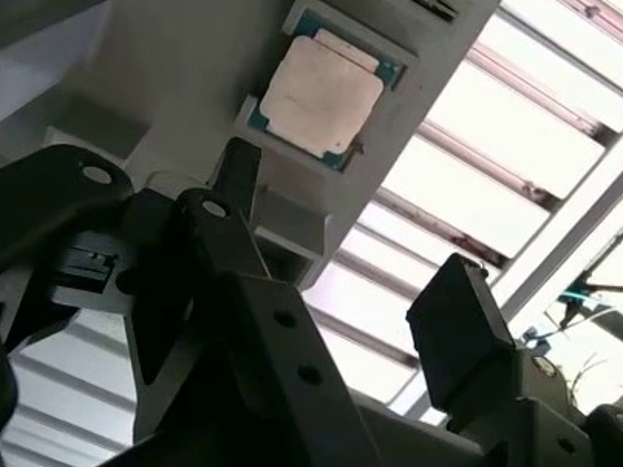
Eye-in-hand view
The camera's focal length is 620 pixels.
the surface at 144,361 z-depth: 109 mm
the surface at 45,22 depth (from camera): 208 mm
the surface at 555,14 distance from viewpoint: 265 mm
